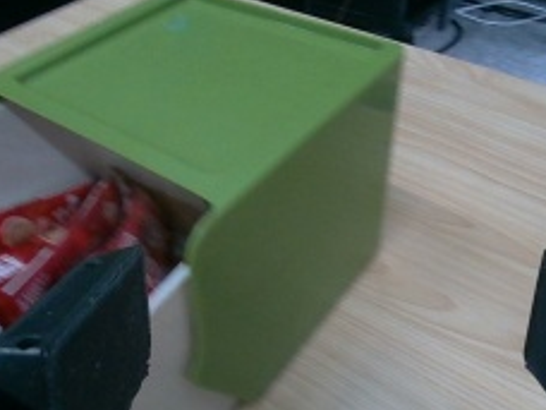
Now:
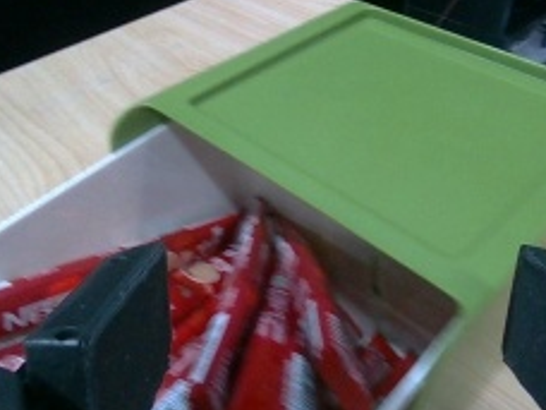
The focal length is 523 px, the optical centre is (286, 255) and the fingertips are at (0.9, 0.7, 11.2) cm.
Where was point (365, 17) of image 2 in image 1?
out of view
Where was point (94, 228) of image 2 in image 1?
out of view
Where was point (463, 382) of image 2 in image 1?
[292, 303]
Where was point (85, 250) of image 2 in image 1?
out of view
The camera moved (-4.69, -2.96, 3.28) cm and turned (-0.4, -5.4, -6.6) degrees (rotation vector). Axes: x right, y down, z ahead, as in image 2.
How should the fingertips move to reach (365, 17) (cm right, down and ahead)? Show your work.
Same point in image 1: out of view, so can't triangulate
Depth by eye ~ 24.0 cm
Right of the camera = (x - centre x) * depth / focal length = (365 - 286) * 24.0 / 523 = 3.6 cm
Down from the camera = (y - centre y) * depth / focal length = (17 - 255) * 24.0 / 523 = -10.9 cm
From the fingertips = (right, down, depth) - fingertips = (3.6, -10.9, 24.0) - (0.9, 0.7, 11.2) = (2.7, -11.6, 12.8) cm
Would the fingertips close on that exact spot? no
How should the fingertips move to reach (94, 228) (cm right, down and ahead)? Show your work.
Same point in image 1: out of view, so can't triangulate
Depth by eye ~ 19.6 cm
Right of the camera = (x - centre x) * depth / focal length = (94 - 286) * 19.6 / 523 = -7.2 cm
Down from the camera = (y - centre y) * depth / focal length = (228 - 255) * 19.6 / 523 = -1.0 cm
From the fingertips = (right, down, depth) - fingertips = (-7.2, -1.0, 19.6) - (0.9, 0.7, 11.2) = (-8.1, -1.7, 8.4) cm
Would the fingertips close on that exact spot? no
